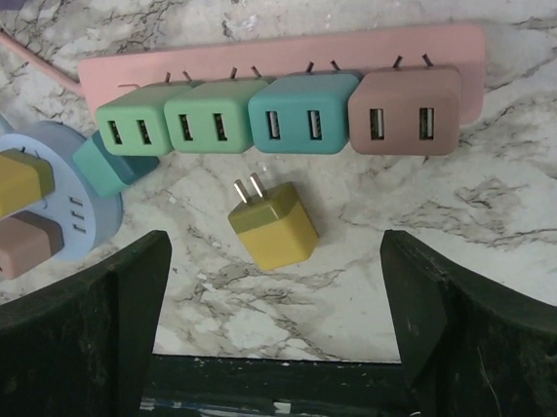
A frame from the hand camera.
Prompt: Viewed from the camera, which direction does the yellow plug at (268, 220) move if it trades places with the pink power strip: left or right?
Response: Right

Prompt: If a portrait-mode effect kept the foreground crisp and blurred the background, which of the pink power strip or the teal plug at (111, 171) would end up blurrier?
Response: The teal plug

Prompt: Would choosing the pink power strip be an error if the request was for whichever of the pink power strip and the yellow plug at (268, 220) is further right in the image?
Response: No

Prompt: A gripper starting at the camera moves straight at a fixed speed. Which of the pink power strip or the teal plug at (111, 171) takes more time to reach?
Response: The teal plug

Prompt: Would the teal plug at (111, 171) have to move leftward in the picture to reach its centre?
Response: No

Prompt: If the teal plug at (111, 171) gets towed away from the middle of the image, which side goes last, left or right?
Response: Right

